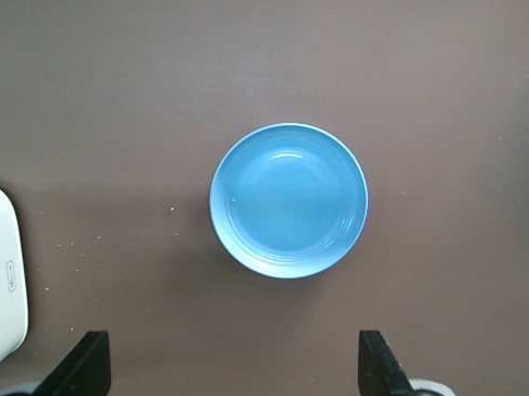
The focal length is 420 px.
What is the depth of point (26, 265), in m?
0.550
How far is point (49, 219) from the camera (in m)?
0.545
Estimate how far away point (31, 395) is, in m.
0.108
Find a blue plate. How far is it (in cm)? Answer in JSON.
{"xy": [288, 192], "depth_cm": 54.6}
